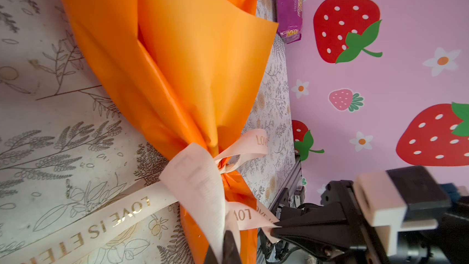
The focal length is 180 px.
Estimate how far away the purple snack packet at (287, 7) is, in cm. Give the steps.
Physical size: about 6.8 cm
Edges: (277, 8), (302, 7)
Size in pixels = sqrt((302 - 277)^2 + (8 - 7)^2) = 25 px
Distance = focal length * physical size / size in pixels = 180 * 6.8 / 25 = 49.0 cm
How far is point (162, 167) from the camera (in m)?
0.206
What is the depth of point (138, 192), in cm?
17.9
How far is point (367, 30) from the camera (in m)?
0.531
